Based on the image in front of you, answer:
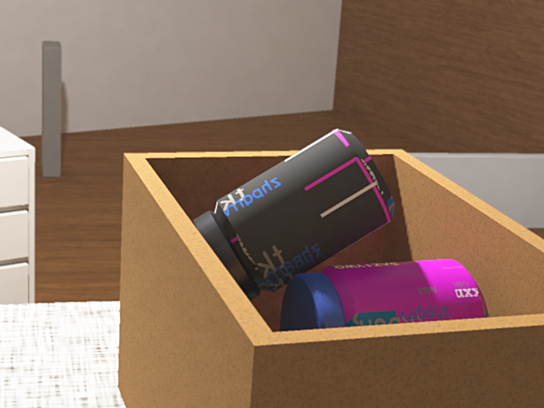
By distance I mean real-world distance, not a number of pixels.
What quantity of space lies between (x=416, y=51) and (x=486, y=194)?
119.2cm

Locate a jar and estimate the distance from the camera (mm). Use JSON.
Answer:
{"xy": [297, 213], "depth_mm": 609}

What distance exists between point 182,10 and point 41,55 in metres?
0.606

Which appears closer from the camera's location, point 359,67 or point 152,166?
point 152,166

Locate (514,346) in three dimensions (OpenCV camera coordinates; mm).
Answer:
(109, 64, 488)

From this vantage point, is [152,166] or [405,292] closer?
[405,292]

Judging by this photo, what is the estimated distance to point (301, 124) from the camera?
4.524 meters

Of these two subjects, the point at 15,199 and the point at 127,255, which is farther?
the point at 15,199

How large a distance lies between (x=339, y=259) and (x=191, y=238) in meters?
0.230

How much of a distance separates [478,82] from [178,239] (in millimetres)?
3641

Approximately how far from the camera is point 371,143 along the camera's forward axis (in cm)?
429.7

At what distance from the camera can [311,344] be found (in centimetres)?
45.5

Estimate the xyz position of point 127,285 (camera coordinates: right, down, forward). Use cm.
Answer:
(-9.6, 5.4, 72.1)

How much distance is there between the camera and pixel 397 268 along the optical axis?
616mm

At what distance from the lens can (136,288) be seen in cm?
69.0

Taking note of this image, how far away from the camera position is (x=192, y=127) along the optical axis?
435.3 centimetres

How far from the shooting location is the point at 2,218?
193.6 cm

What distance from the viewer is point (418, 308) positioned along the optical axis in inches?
23.39
